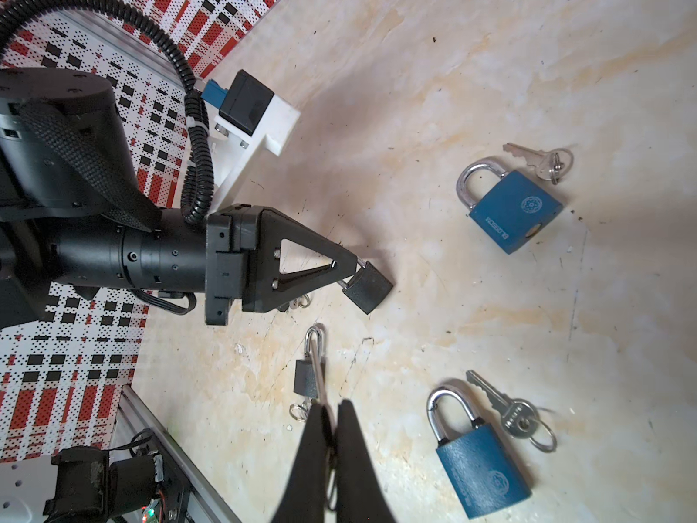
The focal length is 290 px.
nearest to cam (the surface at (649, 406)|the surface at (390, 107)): The surface at (649, 406).
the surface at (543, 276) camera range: 182 millimeters.
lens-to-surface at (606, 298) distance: 162 millimeters.
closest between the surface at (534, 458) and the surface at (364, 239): The surface at (534, 458).
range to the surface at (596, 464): 154 millimeters.
